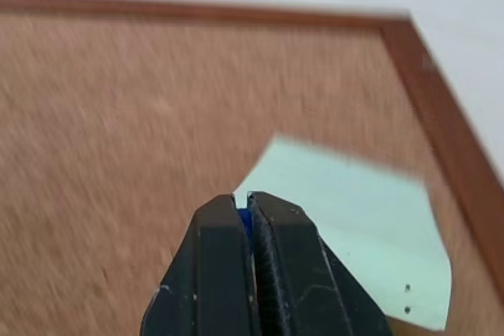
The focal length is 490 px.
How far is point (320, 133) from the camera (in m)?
0.174
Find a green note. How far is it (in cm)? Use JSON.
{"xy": [360, 229], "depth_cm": 13.4}
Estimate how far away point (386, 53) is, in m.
0.215
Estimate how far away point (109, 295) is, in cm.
12.4
